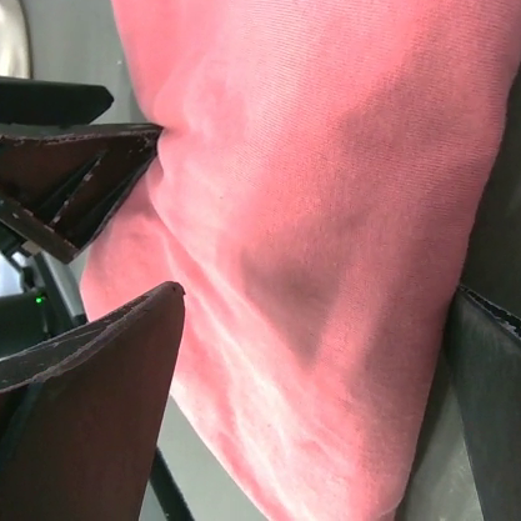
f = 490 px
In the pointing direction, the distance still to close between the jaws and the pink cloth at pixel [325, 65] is 0.028 meters.
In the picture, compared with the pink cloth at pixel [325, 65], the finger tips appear lower.
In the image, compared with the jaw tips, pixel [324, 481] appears lower.
